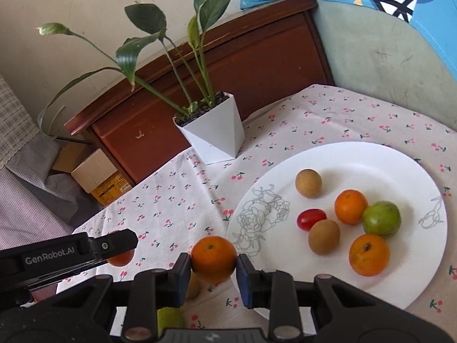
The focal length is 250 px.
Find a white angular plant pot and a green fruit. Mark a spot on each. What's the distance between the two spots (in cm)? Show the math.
White angular plant pot: pixel (216, 134), depth ≈ 34.4 cm
Green fruit: pixel (381, 218), depth ≈ 15.3 cm
Offset in the image plane ≈ 15.7 cm
Depth offset = 34.4 - 15.3 = 19.1 cm
Straight-line distance = √(offset in the image plane² + depth offset²) = √(15.7² + 19.1²) = 24.7 cm
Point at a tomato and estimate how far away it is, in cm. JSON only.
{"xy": [308, 217], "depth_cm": 20.2}
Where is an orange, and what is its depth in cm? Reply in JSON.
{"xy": [368, 251], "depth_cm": 14.4}
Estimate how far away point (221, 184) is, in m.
0.330
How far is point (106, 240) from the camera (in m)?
0.169
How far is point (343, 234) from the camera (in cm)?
18.9
